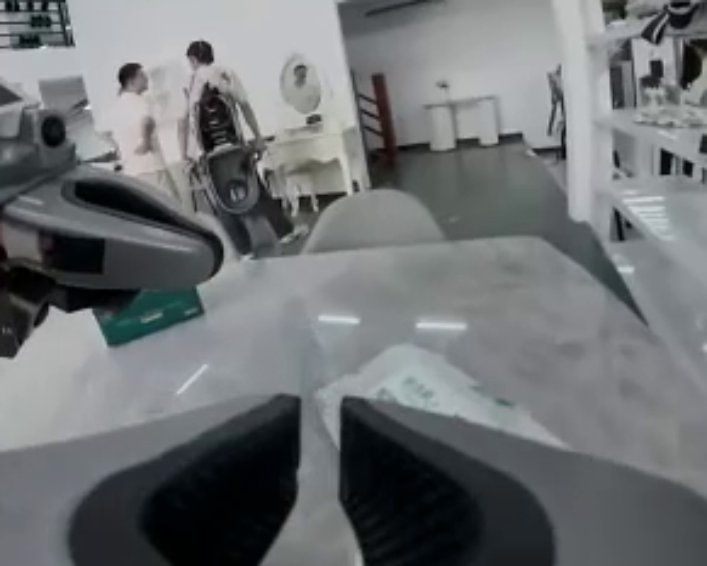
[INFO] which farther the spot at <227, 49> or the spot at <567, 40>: spot at <227, 49>
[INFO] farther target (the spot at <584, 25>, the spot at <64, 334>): spot at <584, 25>
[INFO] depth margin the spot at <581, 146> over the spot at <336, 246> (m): 1.20
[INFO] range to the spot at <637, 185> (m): 1.88
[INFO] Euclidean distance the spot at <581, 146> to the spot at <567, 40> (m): 0.68
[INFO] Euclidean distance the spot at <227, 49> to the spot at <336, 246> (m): 3.56
